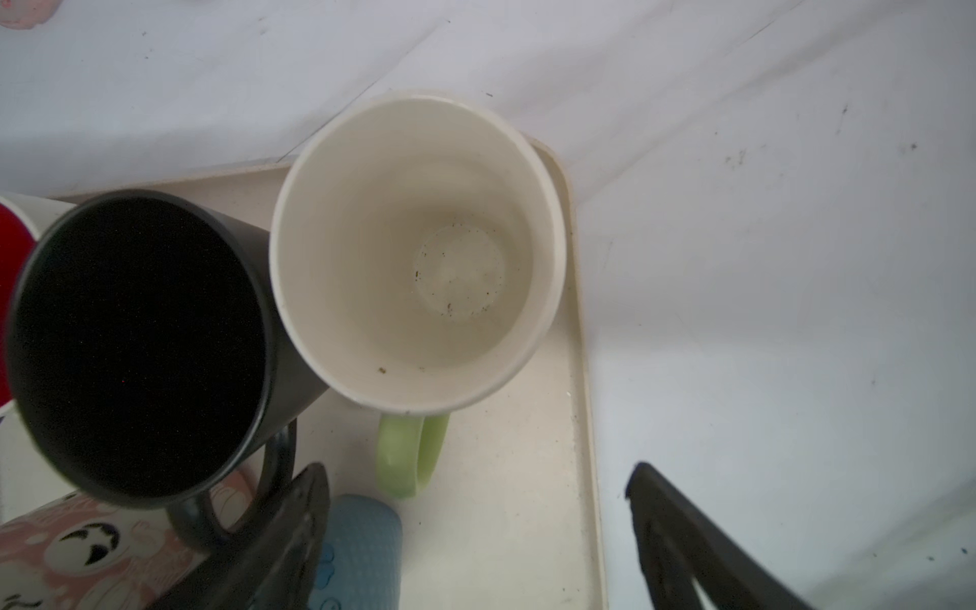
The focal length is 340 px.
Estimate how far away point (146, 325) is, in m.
0.14
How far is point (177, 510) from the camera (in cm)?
11.1
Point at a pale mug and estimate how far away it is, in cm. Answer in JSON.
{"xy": [465, 261], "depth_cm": 19.4}
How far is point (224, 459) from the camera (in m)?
0.11
